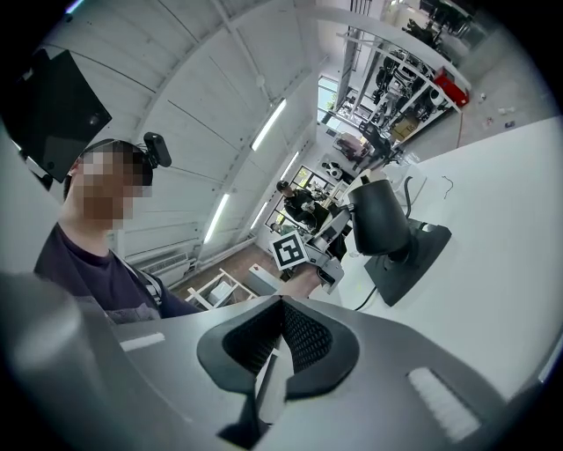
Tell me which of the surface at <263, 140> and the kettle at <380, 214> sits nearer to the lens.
kettle at <380, 214>
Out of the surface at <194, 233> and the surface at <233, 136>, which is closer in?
surface at <233, 136>
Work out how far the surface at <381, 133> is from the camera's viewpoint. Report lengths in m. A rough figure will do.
2.2
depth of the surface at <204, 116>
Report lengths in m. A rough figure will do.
1.4
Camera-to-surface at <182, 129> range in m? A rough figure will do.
1.2
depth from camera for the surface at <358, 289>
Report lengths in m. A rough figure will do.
0.4
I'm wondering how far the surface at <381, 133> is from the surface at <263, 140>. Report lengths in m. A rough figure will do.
2.7
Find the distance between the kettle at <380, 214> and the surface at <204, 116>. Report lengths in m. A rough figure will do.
2.3
